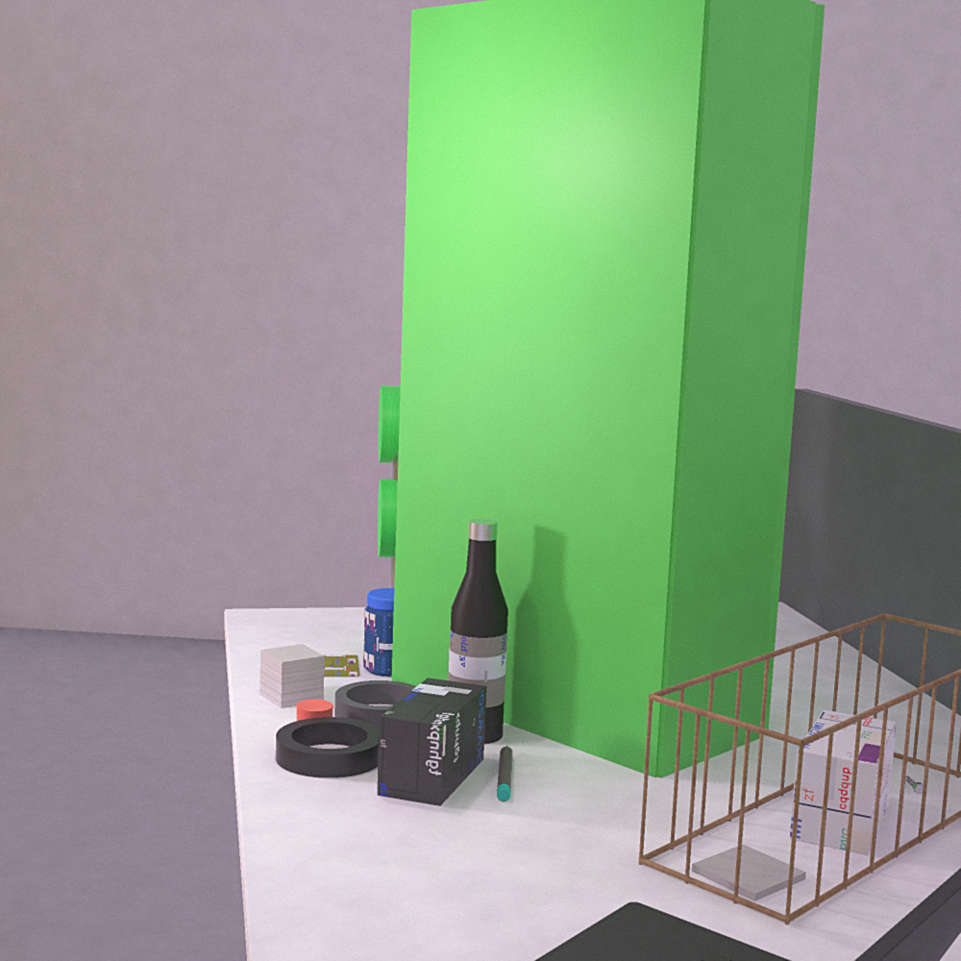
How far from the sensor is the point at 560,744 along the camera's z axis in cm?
146.9

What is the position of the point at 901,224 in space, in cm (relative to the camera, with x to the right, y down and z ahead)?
(137.8, -83.7, 457.6)

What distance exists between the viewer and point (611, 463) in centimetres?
138.8

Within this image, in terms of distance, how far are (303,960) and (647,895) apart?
0.955 feet

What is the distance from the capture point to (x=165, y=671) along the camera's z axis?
460.8 centimetres

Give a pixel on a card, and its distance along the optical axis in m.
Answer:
(341, 665), 1.705 m

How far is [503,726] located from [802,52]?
74.9cm

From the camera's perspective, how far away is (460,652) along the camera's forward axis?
4.748ft

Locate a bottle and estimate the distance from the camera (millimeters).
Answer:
(481,626), 1437 millimeters

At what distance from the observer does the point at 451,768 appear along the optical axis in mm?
1315

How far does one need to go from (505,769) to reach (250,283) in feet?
11.907

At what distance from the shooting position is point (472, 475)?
152.6cm

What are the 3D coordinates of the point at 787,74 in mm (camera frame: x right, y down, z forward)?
(299, -396, 1364)

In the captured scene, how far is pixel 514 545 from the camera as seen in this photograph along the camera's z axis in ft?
4.892

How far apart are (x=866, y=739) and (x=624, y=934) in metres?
0.351

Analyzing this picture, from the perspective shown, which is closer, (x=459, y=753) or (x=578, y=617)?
(x=459, y=753)

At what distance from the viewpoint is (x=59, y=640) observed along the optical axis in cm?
490.0

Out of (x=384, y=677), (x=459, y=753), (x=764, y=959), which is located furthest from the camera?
(x=384, y=677)

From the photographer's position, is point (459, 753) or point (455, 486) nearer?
point (459, 753)
